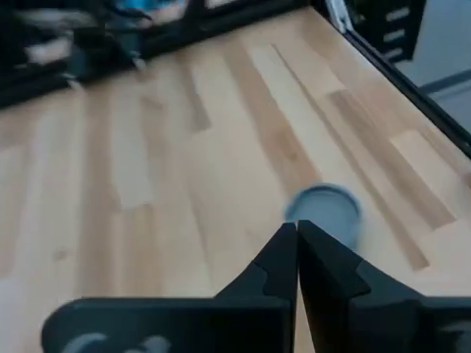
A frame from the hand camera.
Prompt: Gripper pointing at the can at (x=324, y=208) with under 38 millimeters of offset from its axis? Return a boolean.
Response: false

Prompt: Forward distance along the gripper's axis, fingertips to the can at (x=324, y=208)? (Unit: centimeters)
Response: about 15.8 centimeters

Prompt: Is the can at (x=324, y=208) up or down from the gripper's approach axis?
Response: down

